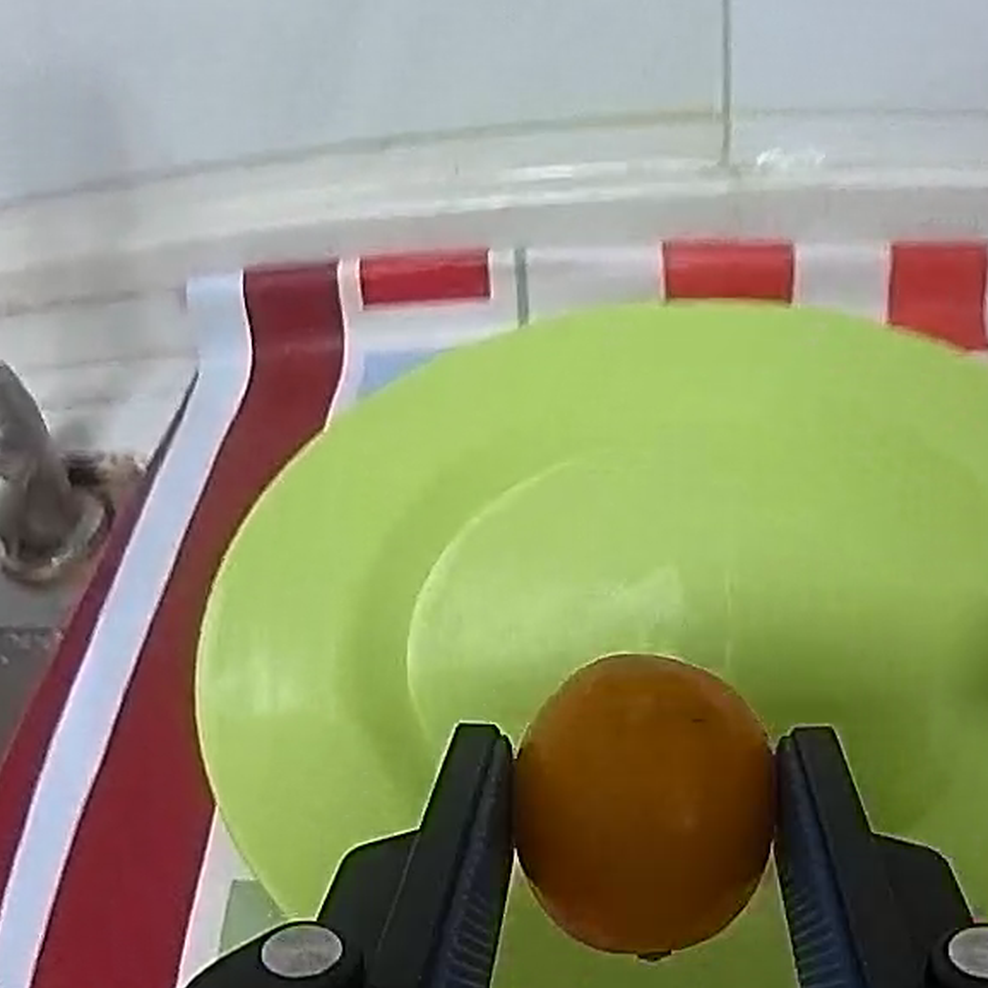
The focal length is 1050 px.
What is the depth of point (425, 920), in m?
0.08
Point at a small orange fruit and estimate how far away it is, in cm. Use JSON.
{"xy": [639, 774], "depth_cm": 10.4}
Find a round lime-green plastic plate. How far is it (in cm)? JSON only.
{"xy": [829, 511], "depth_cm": 25.5}
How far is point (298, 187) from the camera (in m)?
0.32
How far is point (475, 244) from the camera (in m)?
0.32
